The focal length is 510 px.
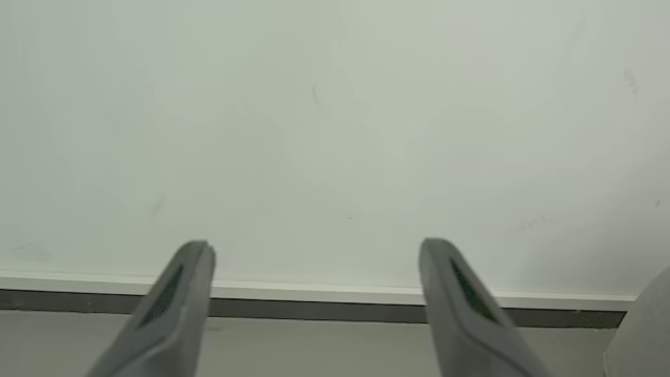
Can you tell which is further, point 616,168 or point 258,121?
point 616,168

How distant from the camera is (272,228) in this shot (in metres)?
0.763

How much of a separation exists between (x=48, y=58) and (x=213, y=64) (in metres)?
0.200

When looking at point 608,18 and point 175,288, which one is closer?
point 175,288

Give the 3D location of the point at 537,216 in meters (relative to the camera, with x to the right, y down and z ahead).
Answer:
(0.316, 0.045, 0.819)

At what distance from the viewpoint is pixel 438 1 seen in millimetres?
646

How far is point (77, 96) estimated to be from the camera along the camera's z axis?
2.080 feet

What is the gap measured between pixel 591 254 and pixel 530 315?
0.476 ft

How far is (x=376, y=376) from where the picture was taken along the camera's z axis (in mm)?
764

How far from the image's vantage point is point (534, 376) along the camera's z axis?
7.3cm

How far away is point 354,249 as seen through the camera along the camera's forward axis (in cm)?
80.2

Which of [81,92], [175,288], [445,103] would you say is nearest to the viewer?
[175,288]

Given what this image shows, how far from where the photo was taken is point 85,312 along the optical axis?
0.777 metres

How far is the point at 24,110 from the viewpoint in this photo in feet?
2.076

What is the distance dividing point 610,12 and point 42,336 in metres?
0.904

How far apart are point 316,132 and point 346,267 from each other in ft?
0.769

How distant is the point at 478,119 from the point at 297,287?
1.225ft

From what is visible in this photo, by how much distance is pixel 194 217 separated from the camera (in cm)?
73.8

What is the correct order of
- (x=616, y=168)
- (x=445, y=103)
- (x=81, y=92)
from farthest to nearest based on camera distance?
(x=616, y=168)
(x=445, y=103)
(x=81, y=92)

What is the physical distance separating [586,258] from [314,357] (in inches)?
19.03

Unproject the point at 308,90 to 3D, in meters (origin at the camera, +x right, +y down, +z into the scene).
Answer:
(-0.035, -0.127, 0.674)

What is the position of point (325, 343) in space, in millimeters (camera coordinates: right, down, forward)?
(-16, 249, 807)

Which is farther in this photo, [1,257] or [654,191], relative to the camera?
[654,191]
